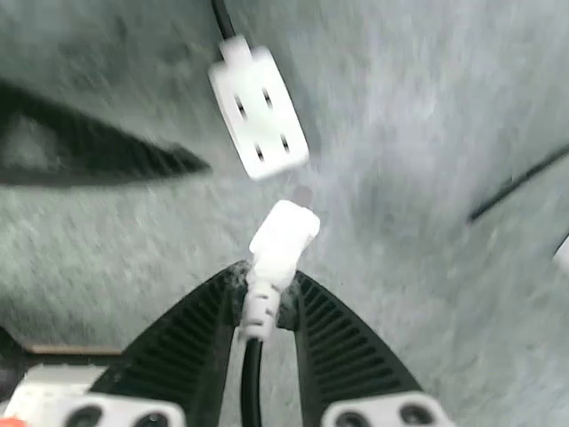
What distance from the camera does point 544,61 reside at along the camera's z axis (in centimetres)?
18.3

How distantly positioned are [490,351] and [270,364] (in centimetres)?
13.2

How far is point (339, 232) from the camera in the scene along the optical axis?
211mm

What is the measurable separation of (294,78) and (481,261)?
13.9 centimetres

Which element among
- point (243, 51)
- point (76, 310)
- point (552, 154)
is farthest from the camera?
point (76, 310)

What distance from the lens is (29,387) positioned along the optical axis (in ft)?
0.731

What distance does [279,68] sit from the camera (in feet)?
0.595

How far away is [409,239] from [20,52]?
0.669 ft

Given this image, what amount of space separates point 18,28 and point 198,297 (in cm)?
15.2

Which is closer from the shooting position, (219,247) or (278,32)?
(278,32)

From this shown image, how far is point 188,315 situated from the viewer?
4.03 inches

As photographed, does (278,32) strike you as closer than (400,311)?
Yes

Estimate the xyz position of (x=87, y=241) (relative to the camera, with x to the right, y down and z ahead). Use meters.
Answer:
(-0.107, 0.014, 0.209)

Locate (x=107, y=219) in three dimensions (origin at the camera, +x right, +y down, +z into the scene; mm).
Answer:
(-95, 3, 205)

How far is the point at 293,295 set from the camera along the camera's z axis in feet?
0.395

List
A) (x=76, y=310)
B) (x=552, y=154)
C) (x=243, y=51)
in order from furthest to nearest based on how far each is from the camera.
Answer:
(x=76, y=310) → (x=552, y=154) → (x=243, y=51)

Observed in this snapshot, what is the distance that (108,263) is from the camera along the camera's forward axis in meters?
0.214

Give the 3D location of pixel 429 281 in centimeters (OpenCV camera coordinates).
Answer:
(7.6, 3.7, 22.3)

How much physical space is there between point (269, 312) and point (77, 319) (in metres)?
0.162

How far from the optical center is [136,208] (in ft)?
0.666

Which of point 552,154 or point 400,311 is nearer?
point 552,154

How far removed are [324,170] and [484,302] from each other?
12.2cm

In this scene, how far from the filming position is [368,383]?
0.083 metres
